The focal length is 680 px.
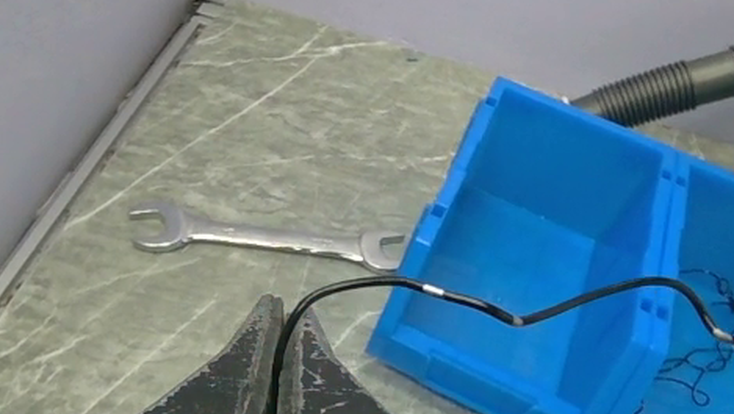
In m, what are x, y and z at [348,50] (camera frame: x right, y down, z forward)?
(-0.021, -0.168, 0.736)

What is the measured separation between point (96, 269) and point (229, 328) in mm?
110

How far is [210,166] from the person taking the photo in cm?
58.1

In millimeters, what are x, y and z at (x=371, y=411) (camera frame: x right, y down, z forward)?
(1, 26, 85)

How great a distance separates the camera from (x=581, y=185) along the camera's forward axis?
583 millimetres

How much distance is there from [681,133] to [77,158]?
0.625 metres

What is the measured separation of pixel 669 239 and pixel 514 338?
131 mm

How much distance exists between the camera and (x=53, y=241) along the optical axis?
0.496 metres

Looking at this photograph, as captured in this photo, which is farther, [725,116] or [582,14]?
[725,116]

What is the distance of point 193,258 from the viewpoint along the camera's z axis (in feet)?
1.684

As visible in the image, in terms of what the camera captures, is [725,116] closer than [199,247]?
No

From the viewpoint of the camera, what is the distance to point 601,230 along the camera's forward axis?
60.4 cm

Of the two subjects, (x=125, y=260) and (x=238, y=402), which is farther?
(x=125, y=260)

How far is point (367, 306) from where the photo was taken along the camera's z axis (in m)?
0.517

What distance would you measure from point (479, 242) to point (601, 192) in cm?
10.9

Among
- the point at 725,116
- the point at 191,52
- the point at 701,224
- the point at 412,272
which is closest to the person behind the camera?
the point at 412,272

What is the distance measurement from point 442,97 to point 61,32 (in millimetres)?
375

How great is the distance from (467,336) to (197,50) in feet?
1.297

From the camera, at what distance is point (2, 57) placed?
1.447 feet

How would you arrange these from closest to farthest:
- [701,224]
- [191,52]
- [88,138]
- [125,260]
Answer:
1. [125,260]
2. [701,224]
3. [88,138]
4. [191,52]

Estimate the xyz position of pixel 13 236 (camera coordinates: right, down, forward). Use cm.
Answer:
(-28.0, 2.3, 51.3)

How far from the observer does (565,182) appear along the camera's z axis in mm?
586

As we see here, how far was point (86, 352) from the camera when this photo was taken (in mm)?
442
